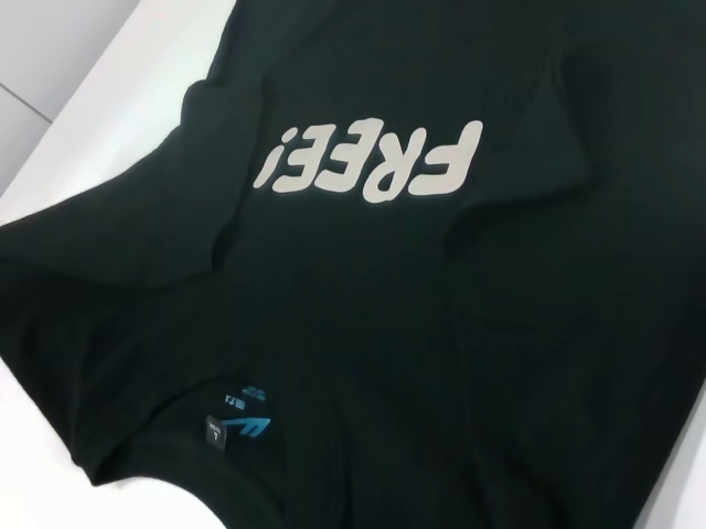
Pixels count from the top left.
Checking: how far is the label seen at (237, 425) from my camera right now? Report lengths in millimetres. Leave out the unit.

351

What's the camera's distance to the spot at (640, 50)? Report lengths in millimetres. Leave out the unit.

325

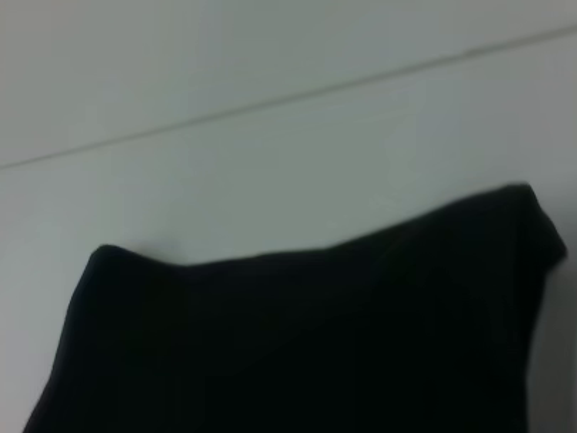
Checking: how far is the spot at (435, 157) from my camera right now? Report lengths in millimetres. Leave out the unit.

365

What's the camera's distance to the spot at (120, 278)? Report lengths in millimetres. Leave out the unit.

453

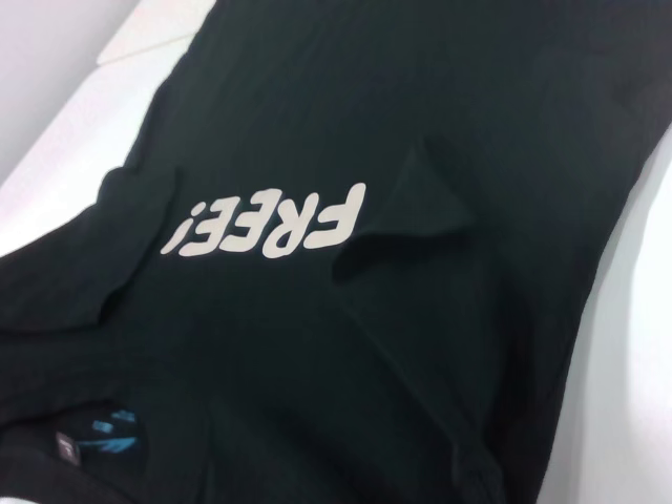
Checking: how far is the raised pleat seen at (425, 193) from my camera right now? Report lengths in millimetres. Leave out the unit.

344

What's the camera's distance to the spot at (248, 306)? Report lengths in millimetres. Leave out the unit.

373

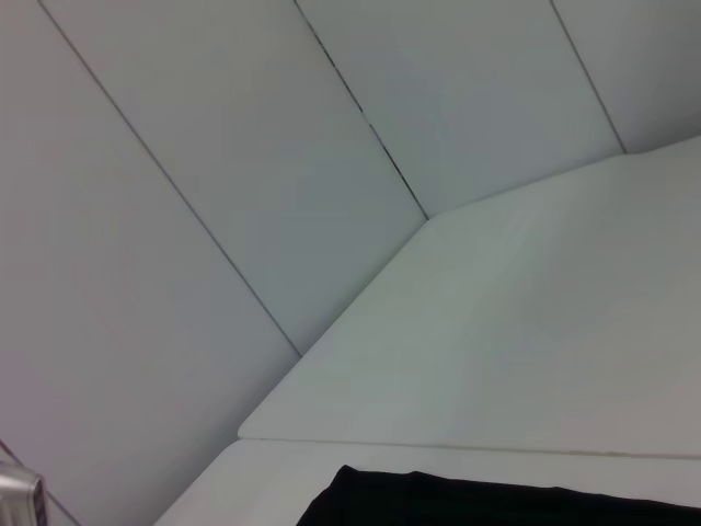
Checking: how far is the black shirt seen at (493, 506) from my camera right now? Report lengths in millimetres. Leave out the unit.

517

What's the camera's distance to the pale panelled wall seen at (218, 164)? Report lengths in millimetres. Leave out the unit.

1004

